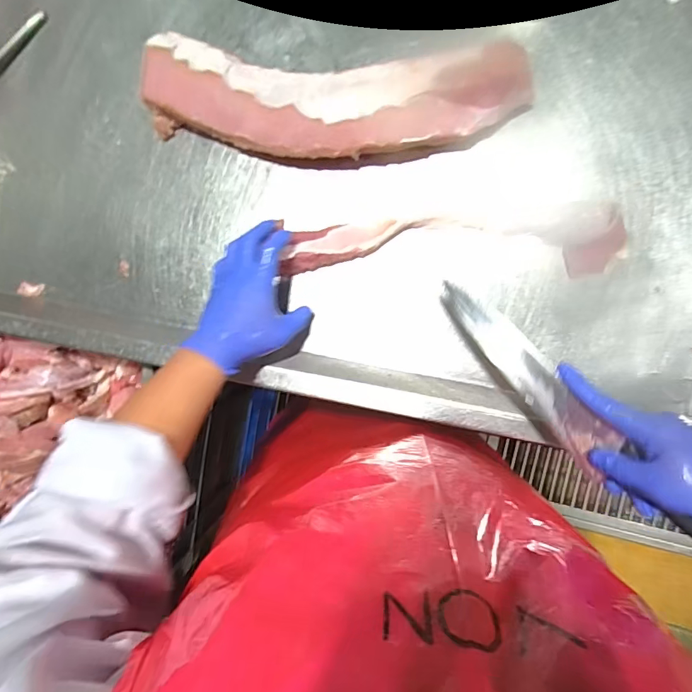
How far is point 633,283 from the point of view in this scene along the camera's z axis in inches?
19.43

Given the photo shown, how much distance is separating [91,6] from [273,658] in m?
0.76

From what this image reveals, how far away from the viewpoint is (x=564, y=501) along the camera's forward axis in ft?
4.43

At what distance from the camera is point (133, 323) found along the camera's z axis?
0.56m

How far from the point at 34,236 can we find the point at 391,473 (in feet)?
1.91

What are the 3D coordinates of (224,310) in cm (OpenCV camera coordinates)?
(-13.0, -3.8, 47.0)

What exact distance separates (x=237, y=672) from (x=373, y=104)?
494mm

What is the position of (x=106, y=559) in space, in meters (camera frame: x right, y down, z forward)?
(-0.174, 0.155, 0.320)

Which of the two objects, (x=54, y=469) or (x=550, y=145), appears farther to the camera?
(x=550, y=145)

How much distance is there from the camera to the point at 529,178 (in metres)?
0.51

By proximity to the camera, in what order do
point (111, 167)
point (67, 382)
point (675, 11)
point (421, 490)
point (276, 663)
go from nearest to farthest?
point (276, 663) < point (421, 490) < point (675, 11) < point (111, 167) < point (67, 382)

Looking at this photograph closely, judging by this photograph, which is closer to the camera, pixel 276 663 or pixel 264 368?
pixel 276 663

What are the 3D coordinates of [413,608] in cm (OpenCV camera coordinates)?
(3.3, 12.8, 21.6)

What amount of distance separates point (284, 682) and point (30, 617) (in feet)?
0.58

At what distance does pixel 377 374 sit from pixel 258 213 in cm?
24.9

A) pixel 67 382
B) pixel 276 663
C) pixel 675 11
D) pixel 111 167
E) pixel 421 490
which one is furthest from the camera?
pixel 67 382

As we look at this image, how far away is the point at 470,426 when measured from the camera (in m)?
0.50

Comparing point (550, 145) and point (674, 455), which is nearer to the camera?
point (674, 455)

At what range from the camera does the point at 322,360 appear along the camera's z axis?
530mm

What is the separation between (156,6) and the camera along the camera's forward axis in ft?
1.85

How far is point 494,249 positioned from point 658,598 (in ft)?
4.50

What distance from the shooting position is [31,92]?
59.1cm

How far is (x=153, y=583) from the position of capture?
361 mm
